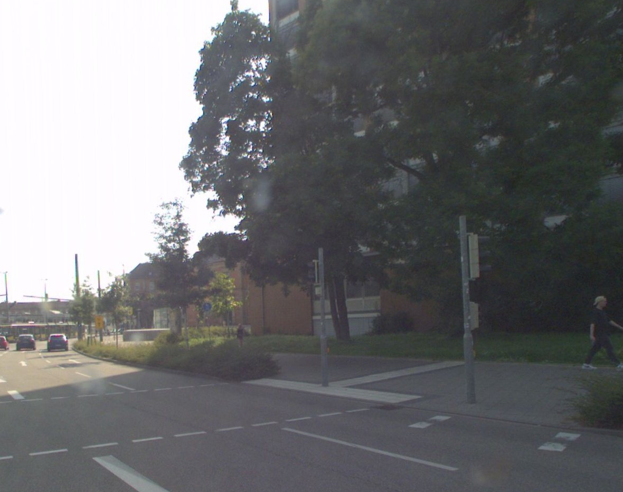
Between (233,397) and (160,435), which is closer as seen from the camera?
(160,435)

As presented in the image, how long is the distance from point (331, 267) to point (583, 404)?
1320 cm

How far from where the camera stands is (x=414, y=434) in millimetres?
7353

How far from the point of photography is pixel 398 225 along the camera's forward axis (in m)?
18.9

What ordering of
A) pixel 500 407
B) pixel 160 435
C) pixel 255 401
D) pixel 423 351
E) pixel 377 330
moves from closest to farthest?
pixel 160 435
pixel 500 407
pixel 255 401
pixel 423 351
pixel 377 330

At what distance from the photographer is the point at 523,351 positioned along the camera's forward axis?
644 inches

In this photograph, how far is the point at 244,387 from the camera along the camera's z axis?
1353 cm

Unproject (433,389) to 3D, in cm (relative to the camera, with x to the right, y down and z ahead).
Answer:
(265, 318, 1172)

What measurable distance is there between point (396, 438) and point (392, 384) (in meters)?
5.90

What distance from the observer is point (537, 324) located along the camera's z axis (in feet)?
101

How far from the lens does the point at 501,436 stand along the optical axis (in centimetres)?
729

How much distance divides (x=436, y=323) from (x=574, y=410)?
26070mm

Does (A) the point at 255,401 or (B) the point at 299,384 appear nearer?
(A) the point at 255,401

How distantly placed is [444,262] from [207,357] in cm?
864

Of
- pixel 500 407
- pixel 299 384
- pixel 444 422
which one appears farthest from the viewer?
pixel 299 384

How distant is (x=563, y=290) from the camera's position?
85.1 ft

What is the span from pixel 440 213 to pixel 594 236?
15.9 ft

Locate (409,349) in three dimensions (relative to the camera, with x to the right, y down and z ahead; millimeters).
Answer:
(3716, 3998, 20580)

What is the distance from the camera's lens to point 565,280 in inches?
924

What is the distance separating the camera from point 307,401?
10.8 metres

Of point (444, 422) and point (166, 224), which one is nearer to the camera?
point (444, 422)

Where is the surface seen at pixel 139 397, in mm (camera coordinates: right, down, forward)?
(-4164, 3563, 11551)

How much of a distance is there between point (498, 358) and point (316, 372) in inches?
214
